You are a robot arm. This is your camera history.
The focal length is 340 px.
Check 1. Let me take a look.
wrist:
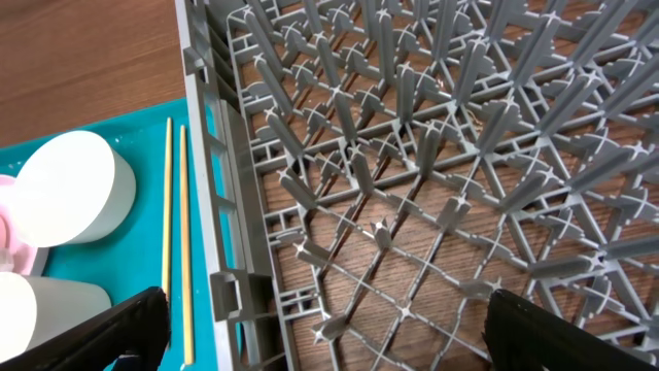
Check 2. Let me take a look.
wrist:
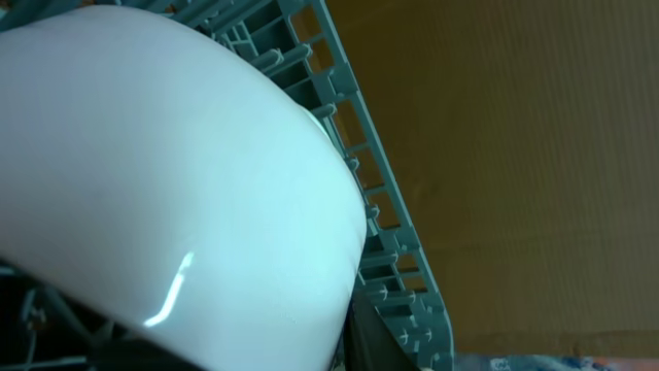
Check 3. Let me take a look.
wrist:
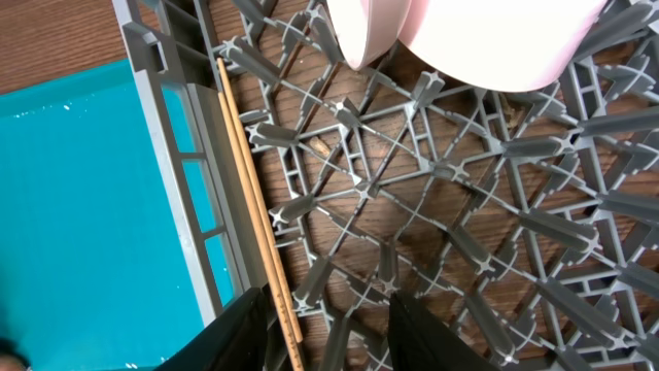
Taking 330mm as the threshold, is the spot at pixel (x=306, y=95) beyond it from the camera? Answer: no
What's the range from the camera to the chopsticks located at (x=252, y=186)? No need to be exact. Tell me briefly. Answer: Depth: 267mm.
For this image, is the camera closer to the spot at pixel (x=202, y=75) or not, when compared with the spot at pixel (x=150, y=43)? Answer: no
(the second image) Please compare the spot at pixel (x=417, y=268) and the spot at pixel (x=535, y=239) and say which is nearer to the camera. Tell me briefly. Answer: Looks like the spot at pixel (x=417, y=268).
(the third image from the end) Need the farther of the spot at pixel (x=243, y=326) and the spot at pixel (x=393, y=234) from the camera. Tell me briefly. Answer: It's the spot at pixel (x=393, y=234).
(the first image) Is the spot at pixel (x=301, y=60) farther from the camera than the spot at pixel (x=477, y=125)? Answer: yes
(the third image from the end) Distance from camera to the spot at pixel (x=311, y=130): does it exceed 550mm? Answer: no
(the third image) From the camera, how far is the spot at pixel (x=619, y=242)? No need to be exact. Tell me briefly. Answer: Roughly 239mm.
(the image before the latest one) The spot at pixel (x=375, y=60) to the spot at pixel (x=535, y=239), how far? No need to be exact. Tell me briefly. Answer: Straight line: 340mm.
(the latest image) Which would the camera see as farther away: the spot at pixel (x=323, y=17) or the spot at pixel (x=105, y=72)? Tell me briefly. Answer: It's the spot at pixel (x=105, y=72).
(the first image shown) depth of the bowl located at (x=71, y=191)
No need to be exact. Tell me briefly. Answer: The depth is 327mm.
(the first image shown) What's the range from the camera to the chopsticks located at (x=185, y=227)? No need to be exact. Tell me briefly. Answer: 336mm or so.
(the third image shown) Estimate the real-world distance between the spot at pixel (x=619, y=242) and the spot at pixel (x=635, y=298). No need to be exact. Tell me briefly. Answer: Around 46mm, point to point.
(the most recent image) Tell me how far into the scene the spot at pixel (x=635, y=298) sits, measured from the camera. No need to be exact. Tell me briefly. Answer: Depth: 245mm.
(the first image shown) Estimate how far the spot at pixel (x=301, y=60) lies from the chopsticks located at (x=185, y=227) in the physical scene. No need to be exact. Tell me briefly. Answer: It comes to 216mm.
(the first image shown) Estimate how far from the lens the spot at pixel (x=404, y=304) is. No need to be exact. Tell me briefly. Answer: I'd estimate 275mm.
